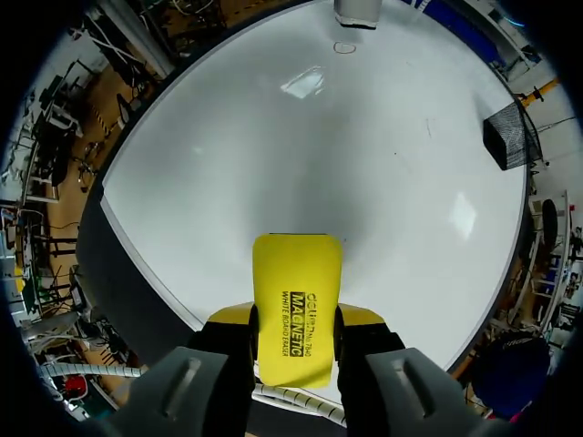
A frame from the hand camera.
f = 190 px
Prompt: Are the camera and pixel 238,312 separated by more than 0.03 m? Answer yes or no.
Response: yes

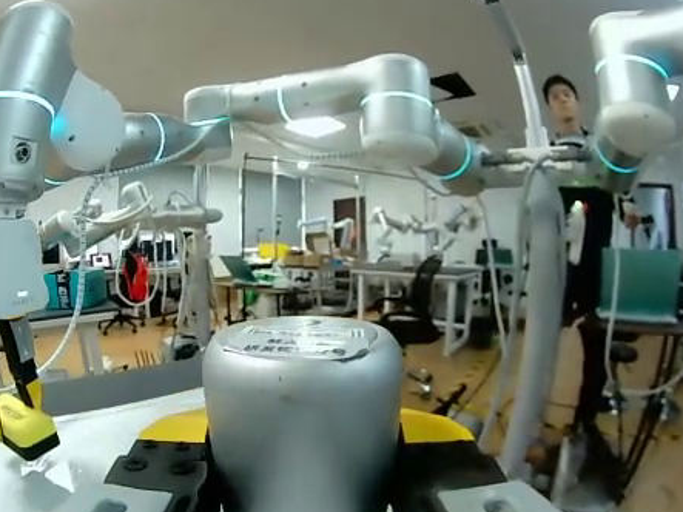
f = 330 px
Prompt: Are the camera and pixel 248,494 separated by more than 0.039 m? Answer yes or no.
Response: yes

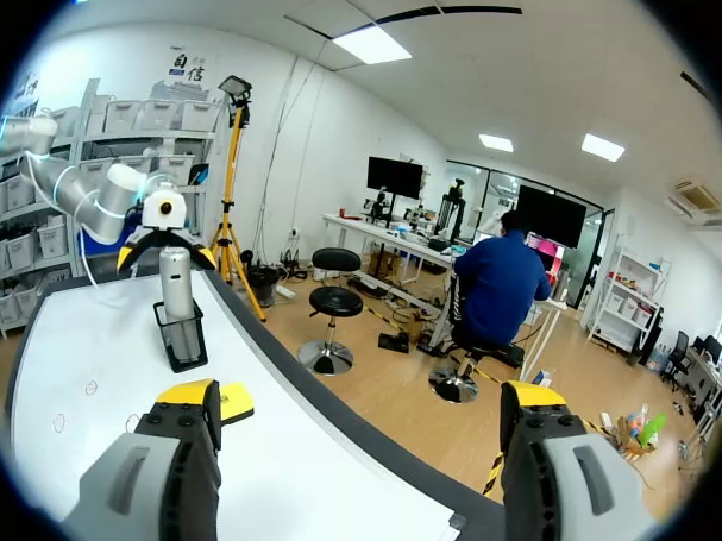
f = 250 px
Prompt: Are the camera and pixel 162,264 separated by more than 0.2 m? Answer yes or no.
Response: yes

